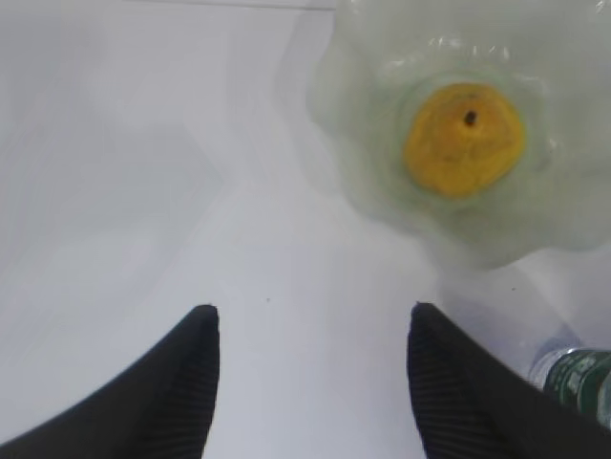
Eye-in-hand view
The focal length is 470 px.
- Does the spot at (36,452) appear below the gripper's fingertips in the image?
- yes
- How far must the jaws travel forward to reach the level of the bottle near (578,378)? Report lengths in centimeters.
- 10.3 cm
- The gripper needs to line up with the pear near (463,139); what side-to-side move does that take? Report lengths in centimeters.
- right: 8.2 cm
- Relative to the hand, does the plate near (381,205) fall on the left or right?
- right
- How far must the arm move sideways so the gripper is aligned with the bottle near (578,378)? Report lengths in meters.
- right: 0.139 m
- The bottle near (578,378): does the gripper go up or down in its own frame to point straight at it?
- down
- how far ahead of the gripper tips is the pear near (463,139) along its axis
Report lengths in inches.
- 6.1 in
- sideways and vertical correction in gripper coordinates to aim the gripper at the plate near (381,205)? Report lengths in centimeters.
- right: 4.9 cm, down: 3.7 cm
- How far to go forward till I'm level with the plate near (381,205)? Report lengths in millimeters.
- 211 mm
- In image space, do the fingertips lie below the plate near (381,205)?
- yes
